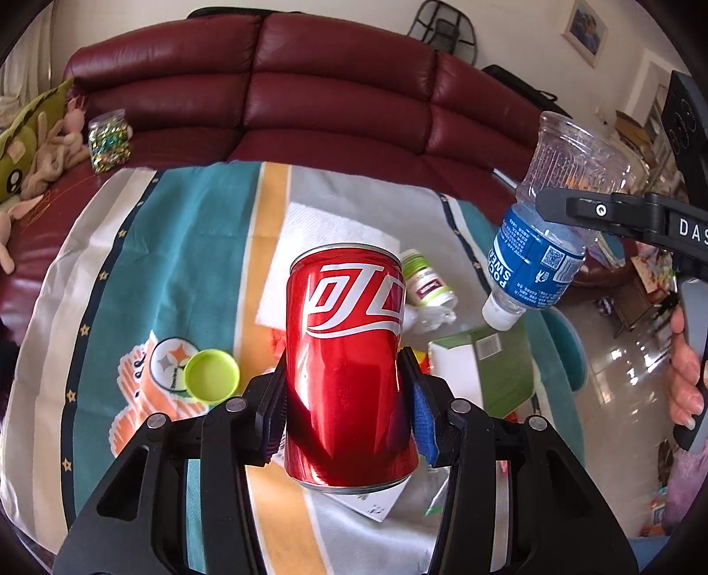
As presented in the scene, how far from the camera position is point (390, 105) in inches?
34.55

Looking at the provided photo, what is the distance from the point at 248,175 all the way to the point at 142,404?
1.390 feet

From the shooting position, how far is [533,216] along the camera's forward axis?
0.134 meters

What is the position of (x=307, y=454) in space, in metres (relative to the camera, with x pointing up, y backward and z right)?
(-0.058, -0.082, -0.014)

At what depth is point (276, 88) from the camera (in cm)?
76.8

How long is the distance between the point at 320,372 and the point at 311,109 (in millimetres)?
990

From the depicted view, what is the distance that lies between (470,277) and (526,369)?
0.706ft

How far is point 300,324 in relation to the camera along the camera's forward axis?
9.9cm

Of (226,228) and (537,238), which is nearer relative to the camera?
(537,238)

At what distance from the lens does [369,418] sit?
3.31 inches

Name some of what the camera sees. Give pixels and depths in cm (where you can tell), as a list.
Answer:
- small white pill bottle [427,281]: 32.9 cm
- jar [108,141]
- lime green lid [212,375]: 24.4 cm
- striped cloth [176,247]
- white napkin [327,239]
- red soda can [348,354]: 9.2 cm

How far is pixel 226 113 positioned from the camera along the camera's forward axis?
754 mm

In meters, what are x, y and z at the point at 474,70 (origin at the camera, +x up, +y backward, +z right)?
(0.974, -0.825, 0.571)

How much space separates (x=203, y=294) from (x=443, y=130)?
3.621 ft

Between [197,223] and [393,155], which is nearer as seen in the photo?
[197,223]

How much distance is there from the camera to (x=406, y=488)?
21.3cm

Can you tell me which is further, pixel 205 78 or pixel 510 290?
pixel 205 78

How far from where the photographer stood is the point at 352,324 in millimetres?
95
